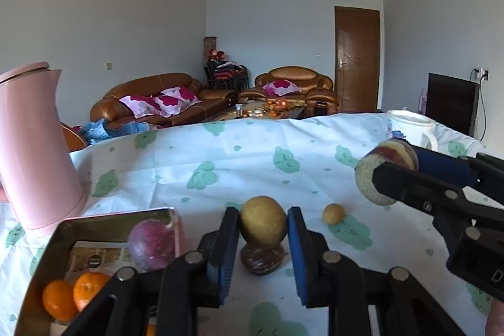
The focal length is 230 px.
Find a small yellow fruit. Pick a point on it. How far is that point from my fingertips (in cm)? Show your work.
Where the fingertips would meet: pixel (262, 215), depth ≈ 13.1 cm
Small yellow fruit: pixel (334, 214), depth ≈ 24.4 cm
Ahead = object depth - fingertip depth = 24.4 - 13.1 = 11.3 cm
Right of the fingertips ≈ 8.1 cm
Down from the fingertips ≈ 3.0 cm
Total distance = √(ahead² + right² + down²) = √(11.3² + 8.1² + 3.0²) = 14.2 cm
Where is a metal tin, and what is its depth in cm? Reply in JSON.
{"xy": [116, 217], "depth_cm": 19.7}
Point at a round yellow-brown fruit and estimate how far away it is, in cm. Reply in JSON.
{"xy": [264, 224], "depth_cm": 10.6}
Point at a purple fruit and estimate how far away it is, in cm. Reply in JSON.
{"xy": [153, 246], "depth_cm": 16.3}
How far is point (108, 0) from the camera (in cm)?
186.5
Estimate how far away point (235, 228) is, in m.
0.102
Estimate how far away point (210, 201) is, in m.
0.299
